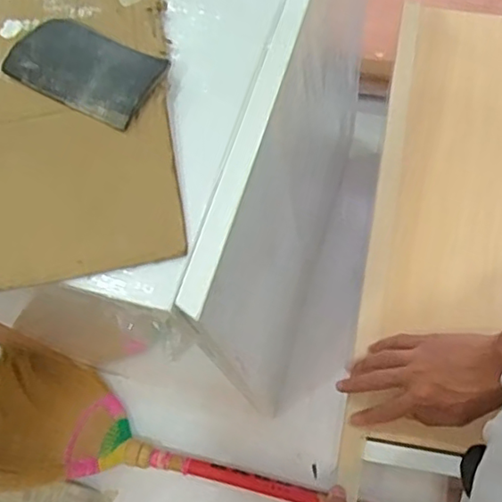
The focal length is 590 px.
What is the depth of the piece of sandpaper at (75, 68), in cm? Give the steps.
Endpoints: (19, 39), (149, 99)
True size ≈ 10.9 cm
Apparent size = √((149 − 19)² + (99 − 39)²) = 143 px
Depth = focal length × true size / apparent size = 590 × 10.9 / 143 = 45.0 cm
